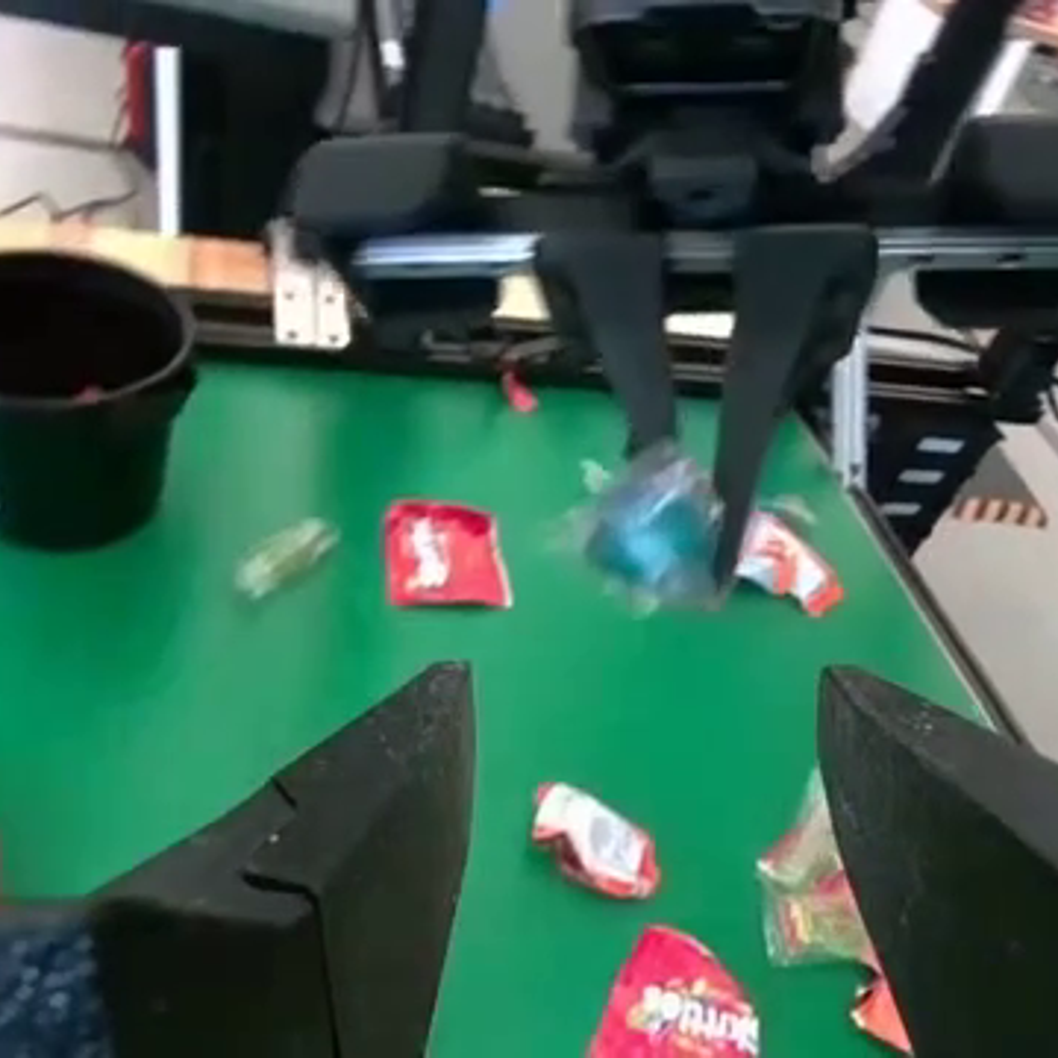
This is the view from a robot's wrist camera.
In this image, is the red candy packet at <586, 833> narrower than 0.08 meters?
Yes
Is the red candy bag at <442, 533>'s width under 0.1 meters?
Yes
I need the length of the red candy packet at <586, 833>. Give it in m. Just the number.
0.070
